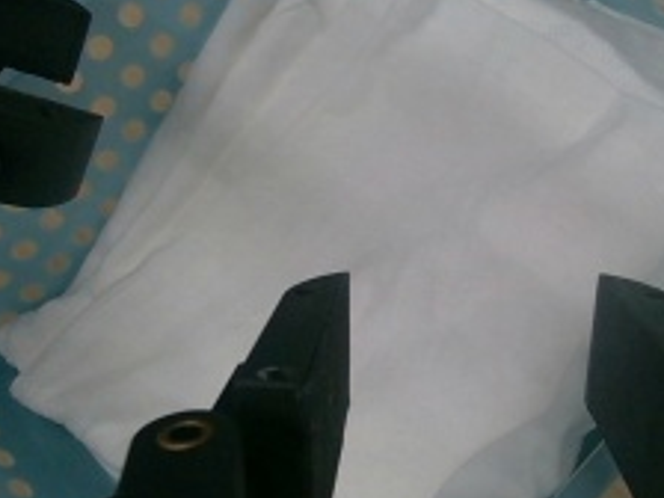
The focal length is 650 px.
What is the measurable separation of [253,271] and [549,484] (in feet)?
0.417

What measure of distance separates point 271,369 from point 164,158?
194 mm

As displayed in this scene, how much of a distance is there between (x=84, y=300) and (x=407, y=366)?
127 mm

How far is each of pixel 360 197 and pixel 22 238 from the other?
0.127m

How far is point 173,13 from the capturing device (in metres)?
0.239

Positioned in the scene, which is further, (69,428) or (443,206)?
(69,428)

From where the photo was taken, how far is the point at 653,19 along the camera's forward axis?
0.695ft

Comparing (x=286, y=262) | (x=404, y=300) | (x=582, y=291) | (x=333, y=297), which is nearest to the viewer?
(x=333, y=297)

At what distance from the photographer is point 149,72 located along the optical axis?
0.247 metres

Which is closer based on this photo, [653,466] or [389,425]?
[653,466]

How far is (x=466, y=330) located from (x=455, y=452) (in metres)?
0.037

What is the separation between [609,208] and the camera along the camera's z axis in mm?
187

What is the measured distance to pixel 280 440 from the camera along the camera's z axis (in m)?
0.073

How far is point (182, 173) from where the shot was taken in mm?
254

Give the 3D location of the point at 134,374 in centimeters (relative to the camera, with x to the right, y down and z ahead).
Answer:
(-6.9, 4.5, 23.6)

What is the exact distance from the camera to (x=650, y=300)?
8.7cm

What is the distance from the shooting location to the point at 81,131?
0.151 meters

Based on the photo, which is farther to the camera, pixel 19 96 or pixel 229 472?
pixel 19 96

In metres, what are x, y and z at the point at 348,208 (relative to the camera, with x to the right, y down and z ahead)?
(0.006, -0.014, 0.231)

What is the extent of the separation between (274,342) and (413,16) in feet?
0.607

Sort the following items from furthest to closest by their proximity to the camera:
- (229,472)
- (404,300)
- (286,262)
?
(286,262)
(404,300)
(229,472)

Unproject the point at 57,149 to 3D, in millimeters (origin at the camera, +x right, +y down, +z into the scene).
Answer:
(-59, -22, 150)

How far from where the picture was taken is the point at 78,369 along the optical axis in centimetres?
24.2
